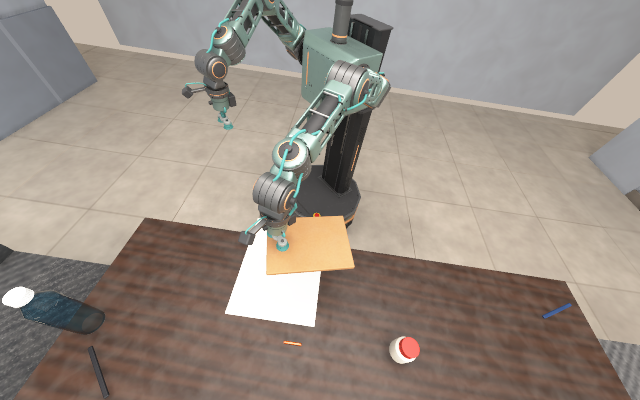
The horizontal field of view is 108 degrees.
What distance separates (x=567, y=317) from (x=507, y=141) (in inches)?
107.79

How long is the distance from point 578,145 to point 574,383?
3.617m

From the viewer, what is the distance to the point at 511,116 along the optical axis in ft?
10.704

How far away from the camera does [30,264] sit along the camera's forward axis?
0.972m

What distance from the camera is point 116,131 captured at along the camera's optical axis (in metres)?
2.245

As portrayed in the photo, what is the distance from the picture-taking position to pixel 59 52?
234.3cm

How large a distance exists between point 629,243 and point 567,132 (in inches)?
71.90

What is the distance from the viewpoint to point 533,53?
2.950 metres

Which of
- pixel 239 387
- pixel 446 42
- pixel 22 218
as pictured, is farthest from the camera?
pixel 446 42

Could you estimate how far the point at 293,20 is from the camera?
37.46 inches

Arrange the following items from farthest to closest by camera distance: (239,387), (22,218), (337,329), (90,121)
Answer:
(90,121), (22,218), (337,329), (239,387)

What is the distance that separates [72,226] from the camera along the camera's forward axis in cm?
159.9

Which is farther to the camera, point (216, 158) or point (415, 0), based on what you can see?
point (415, 0)

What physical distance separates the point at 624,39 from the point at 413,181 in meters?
3.229

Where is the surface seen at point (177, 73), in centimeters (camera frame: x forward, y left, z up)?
(307.0, 187.2, 166.2)

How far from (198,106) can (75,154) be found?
117.4cm

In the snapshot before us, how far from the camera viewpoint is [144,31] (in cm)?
326.2

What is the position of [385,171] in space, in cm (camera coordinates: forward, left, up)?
(227.6, -63.8, 27.8)

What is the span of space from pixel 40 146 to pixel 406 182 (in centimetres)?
326.1

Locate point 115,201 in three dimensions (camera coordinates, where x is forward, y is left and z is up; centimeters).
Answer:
(175.7, 153.8, -1.1)

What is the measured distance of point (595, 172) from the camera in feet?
8.603

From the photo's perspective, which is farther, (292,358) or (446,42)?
(446,42)

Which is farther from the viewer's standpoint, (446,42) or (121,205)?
(446,42)
